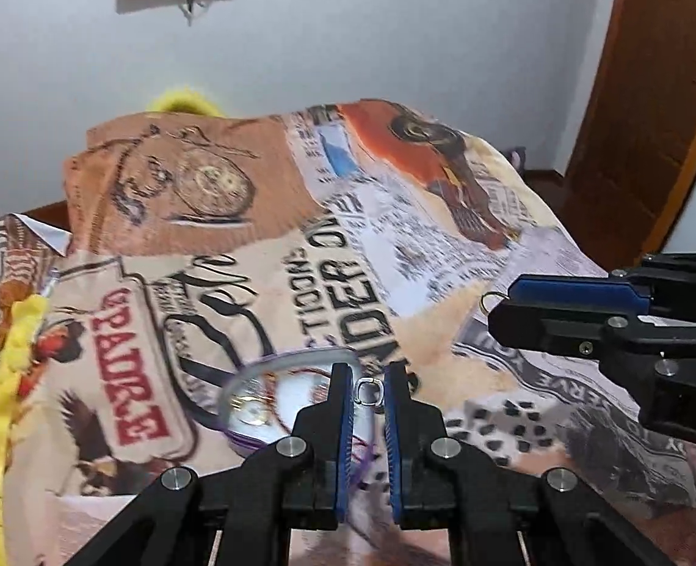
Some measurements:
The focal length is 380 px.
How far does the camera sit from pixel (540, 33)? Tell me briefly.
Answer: It's about 138 centimeters away.
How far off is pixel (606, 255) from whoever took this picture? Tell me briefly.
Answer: Somewhere near 158 centimeters.
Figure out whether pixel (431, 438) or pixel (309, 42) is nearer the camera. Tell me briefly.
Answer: The nearer one is pixel (431, 438).
